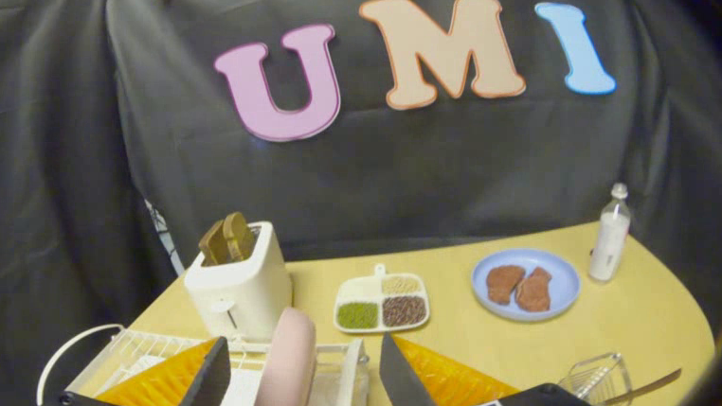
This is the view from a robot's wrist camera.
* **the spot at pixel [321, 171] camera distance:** 76cm
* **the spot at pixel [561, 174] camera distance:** 69cm
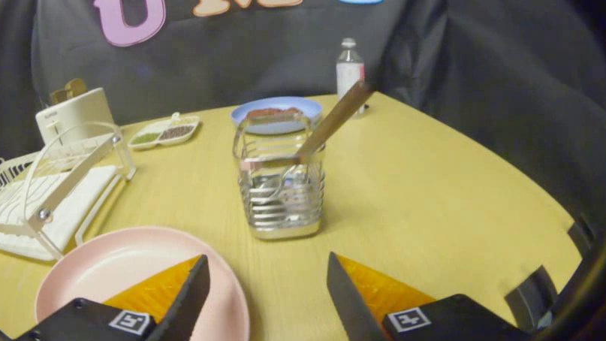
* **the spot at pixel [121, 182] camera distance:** 33cm
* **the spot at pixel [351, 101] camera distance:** 16cm
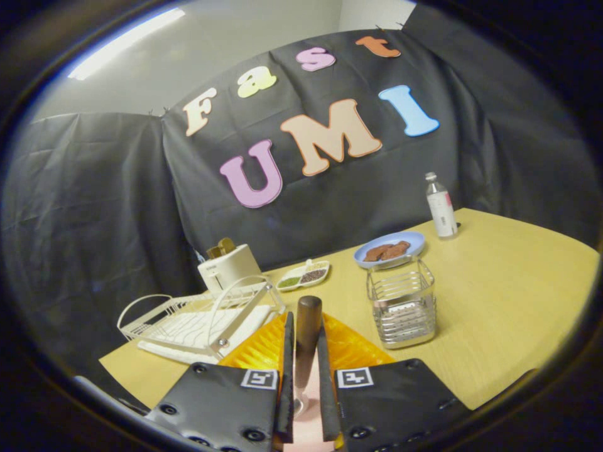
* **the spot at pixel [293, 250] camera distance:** 94cm
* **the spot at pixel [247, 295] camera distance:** 50cm
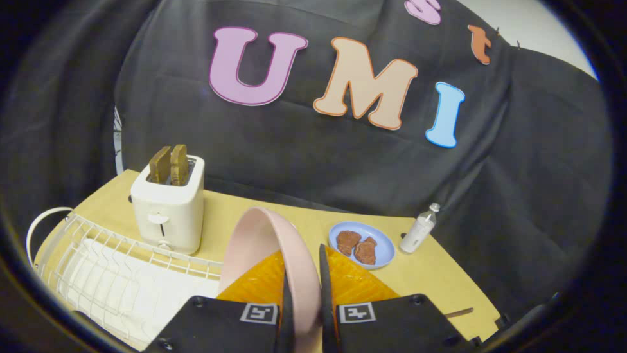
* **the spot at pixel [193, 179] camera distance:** 36cm
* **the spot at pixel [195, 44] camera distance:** 50cm
